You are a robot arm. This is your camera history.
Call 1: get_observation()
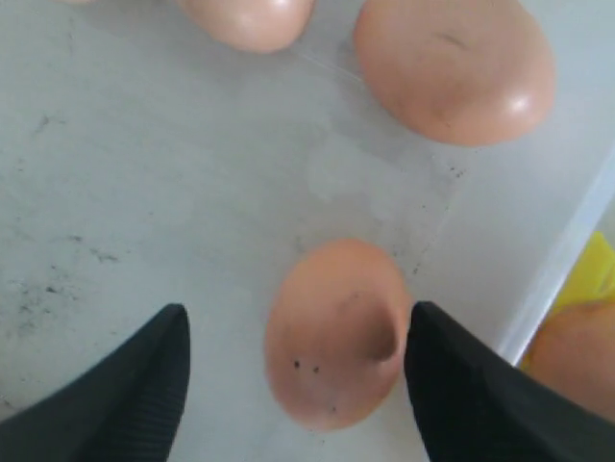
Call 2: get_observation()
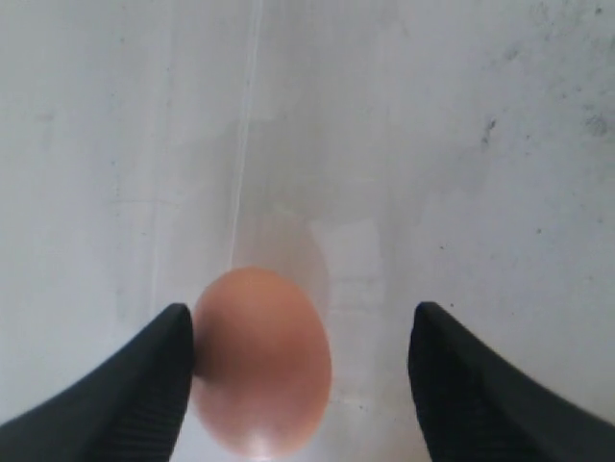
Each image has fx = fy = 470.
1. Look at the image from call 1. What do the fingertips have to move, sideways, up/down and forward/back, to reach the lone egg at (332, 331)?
Move 7 mm right, 4 mm up and 4 mm back.
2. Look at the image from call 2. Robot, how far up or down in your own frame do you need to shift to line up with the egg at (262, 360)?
Jog 6 mm down.
